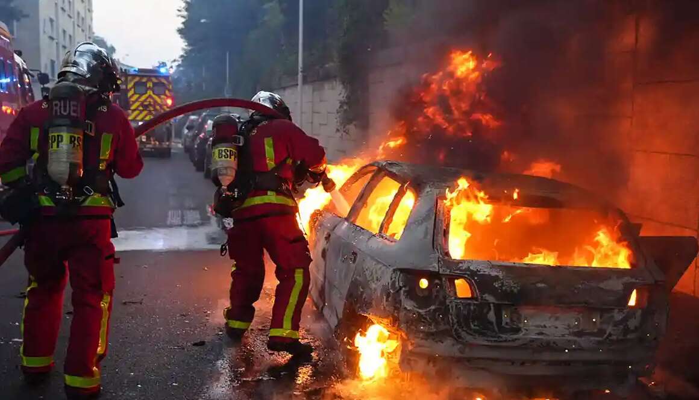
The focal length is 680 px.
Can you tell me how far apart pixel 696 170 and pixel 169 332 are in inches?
197

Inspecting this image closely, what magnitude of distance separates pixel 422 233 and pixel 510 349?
0.79 m

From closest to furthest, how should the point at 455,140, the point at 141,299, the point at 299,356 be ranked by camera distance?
1. the point at 299,356
2. the point at 141,299
3. the point at 455,140

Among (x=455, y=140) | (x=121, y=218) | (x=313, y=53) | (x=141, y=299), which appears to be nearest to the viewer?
(x=141, y=299)

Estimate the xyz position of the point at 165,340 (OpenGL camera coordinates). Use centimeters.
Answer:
(-140, -107, -515)

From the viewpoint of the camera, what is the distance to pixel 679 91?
6.65m

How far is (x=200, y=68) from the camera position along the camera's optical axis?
5778 cm

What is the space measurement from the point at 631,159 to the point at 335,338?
4.47m

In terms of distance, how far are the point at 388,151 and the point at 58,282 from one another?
6.71 m

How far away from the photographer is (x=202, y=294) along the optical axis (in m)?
6.54

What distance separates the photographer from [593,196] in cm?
436

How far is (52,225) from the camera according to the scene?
3.99 metres

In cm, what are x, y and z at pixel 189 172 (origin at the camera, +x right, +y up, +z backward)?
(-475, 81, -2003)

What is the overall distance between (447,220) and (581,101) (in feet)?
15.7

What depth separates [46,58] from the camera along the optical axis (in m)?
41.9

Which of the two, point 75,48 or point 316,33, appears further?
point 316,33

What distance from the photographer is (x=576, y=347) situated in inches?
144

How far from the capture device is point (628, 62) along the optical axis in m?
7.32

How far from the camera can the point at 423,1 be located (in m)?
12.0

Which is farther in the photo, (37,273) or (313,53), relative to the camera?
(313,53)

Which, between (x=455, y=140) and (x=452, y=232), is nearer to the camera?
(x=452, y=232)

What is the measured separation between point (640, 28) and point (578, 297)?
14.9ft

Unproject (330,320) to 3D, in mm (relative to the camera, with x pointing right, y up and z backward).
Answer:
(-133, -844, -4719)
